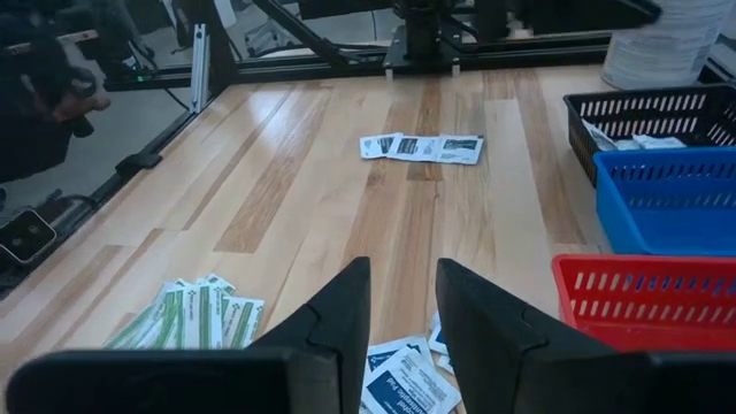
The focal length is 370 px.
The TCP must translate sideways to align with the white packet located at (407, 389), by 0.014 m right.
Before approaching the red basket located at (650, 303), the arm must first move 0.168 m right and 0.084 m down.
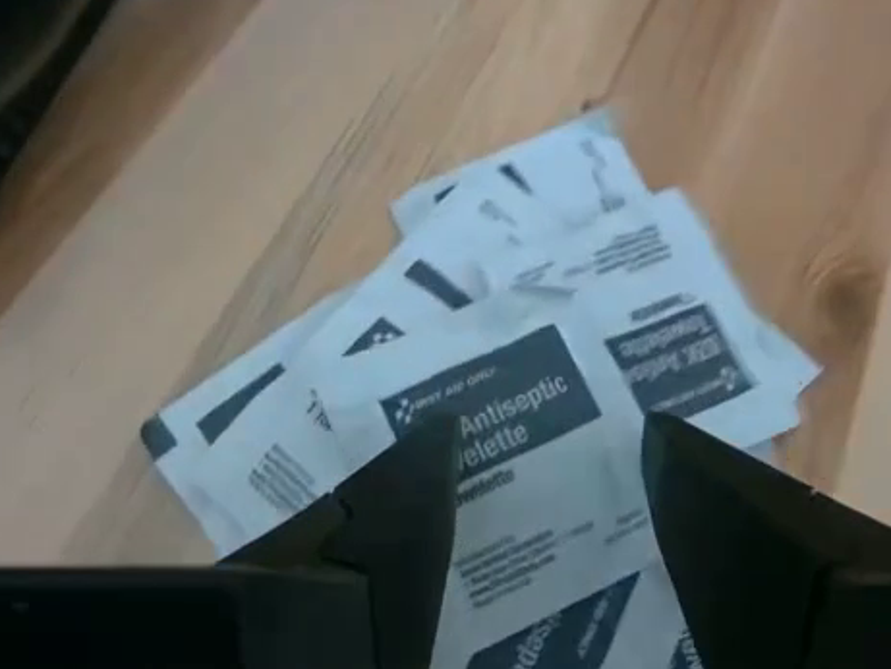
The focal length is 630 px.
The TCP must translate sideways to align with the white packet located at (636, 263), by 0.021 m right.
Before approaching the dark label located at (679, 366), the arm must first move 0.028 m right and 0.005 m up.
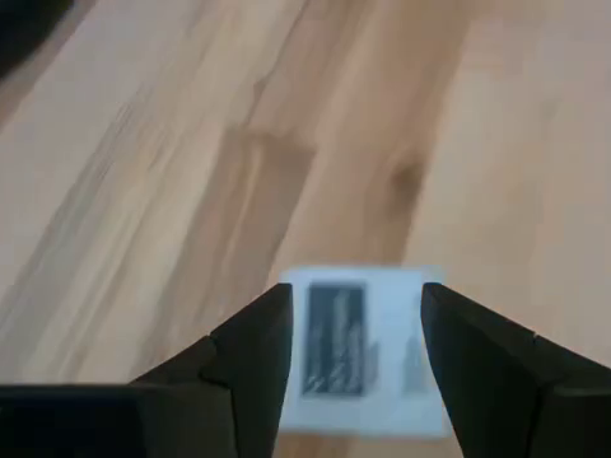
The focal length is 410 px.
The TCP must translate sideways to align with the white antiseptic packet located at (363, 389), by 0.003 m right.
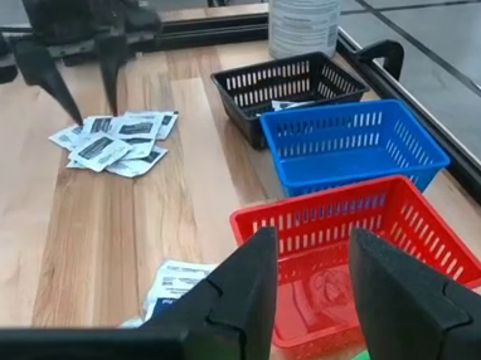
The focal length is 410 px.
The TCP must translate sideways to align with the red basket located at (382, 205), by 0.081 m right.
